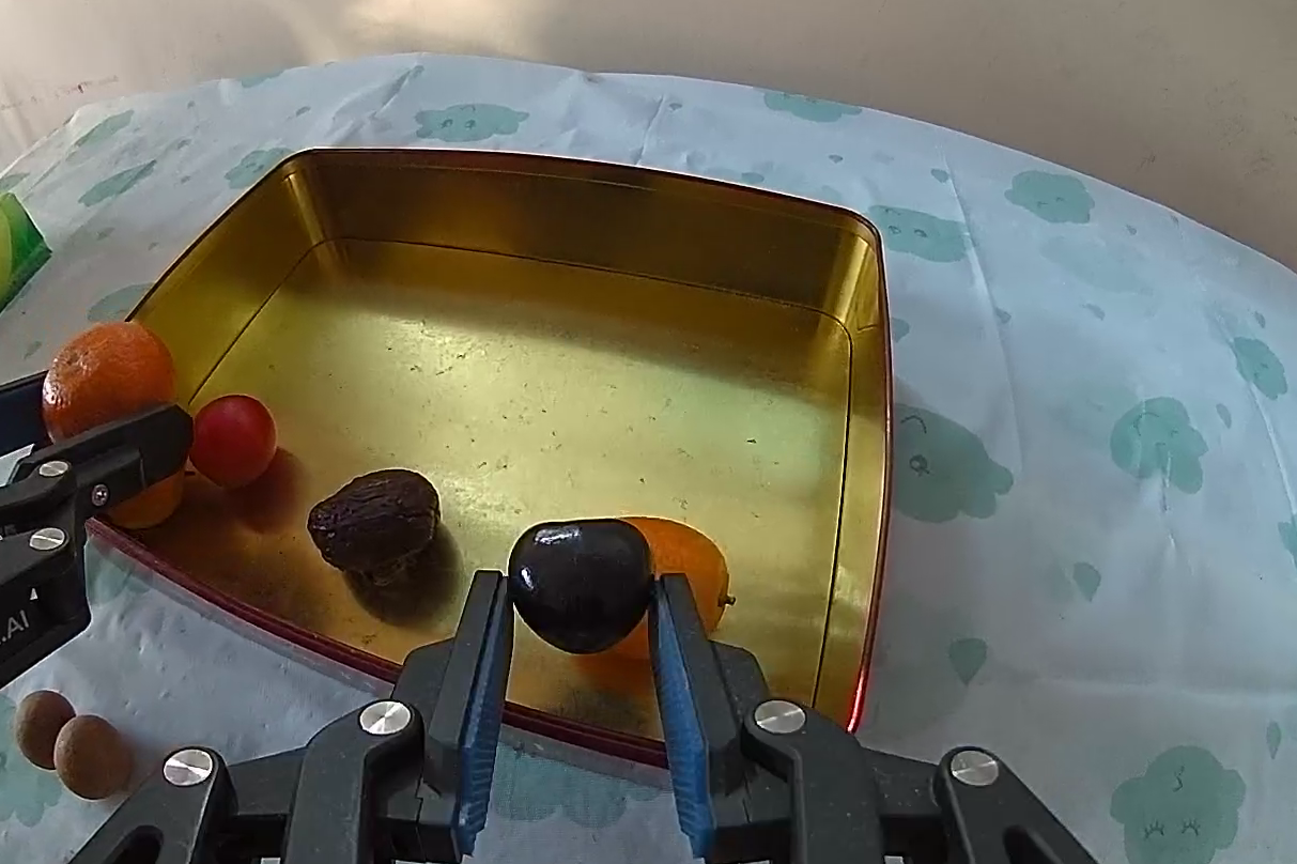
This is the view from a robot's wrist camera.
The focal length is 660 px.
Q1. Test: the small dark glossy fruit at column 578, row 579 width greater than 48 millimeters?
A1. Nope.

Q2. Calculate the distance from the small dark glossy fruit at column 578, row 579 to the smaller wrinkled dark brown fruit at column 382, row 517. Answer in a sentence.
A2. The Euclidean distance from the small dark glossy fruit at column 578, row 579 to the smaller wrinkled dark brown fruit at column 382, row 517 measures 72 millimeters.

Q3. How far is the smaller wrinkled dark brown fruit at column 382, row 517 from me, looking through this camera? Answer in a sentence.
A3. The distance between the camera and the smaller wrinkled dark brown fruit at column 382, row 517 comes out to 163 millimeters.

